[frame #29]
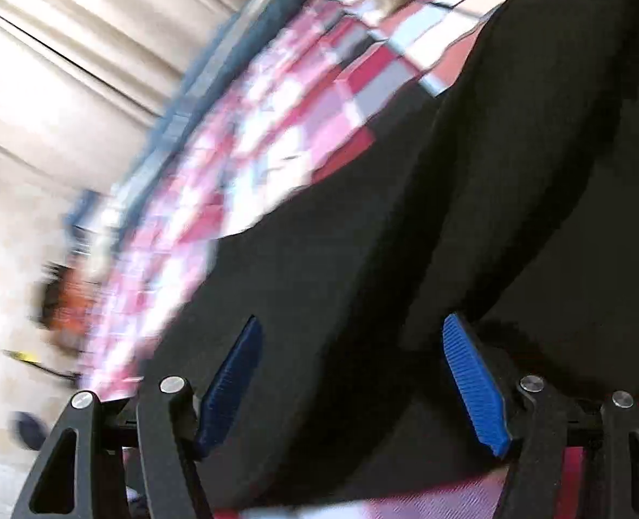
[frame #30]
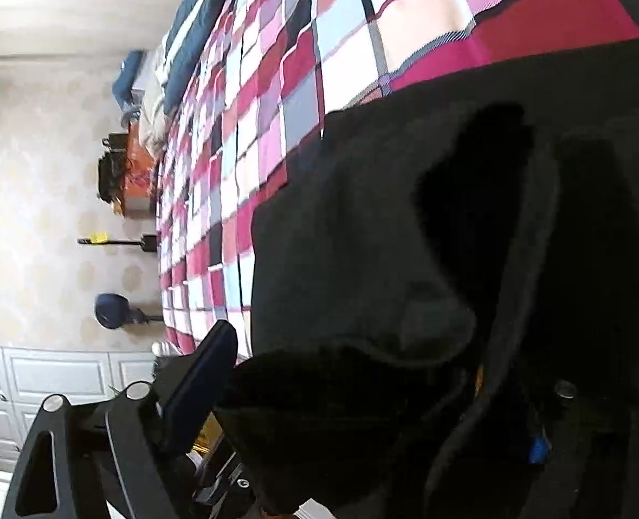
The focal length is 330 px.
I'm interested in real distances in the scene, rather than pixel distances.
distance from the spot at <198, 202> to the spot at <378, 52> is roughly 49 cm
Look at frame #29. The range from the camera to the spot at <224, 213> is 45 cm.
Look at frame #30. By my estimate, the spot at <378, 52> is 18 cm from the camera.
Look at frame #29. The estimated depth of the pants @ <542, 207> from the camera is 12 cm.
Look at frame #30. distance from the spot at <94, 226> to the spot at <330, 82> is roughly 224 cm
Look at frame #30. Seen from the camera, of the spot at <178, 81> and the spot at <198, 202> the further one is the spot at <178, 81>.
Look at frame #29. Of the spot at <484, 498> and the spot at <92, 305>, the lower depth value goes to the spot at <484, 498>.
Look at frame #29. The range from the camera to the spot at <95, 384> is 91 cm.
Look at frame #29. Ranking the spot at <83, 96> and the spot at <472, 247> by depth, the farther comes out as the spot at <83, 96>.
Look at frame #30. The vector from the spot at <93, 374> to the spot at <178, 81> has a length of 191 cm.
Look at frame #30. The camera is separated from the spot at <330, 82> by 23 cm.
